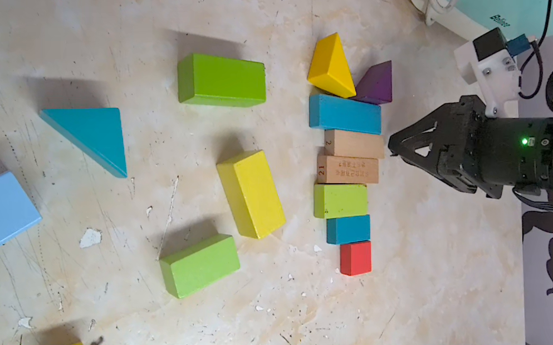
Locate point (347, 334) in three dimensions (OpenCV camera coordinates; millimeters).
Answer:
(73, 155, 383)

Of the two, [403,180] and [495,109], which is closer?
[495,109]

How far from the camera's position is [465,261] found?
0.523m

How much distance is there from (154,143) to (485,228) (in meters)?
0.507

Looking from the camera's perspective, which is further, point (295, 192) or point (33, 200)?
point (295, 192)

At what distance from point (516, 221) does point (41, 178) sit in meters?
0.683

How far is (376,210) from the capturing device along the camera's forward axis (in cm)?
41.4

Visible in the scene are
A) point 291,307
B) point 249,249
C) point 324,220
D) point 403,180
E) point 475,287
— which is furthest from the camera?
point 475,287

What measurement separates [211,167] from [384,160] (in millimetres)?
217

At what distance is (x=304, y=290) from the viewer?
35.1 cm

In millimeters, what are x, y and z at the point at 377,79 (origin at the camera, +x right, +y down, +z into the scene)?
(106, -91, 388)

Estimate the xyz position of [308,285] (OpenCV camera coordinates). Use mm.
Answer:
(31, 100, 355)

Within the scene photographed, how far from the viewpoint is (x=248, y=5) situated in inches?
12.63

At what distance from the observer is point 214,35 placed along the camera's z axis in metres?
0.300

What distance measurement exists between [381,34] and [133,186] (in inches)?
12.55

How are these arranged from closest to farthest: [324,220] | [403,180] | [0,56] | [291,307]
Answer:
[0,56] < [291,307] < [324,220] < [403,180]

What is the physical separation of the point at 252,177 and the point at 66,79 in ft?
0.453

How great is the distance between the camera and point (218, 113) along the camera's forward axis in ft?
0.989

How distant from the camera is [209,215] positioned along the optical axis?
29.5 cm

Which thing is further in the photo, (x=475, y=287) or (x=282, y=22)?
(x=475, y=287)

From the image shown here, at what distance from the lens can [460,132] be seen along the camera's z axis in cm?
32.6

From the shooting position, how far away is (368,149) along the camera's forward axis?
386mm

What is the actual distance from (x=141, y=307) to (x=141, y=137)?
11.2 cm
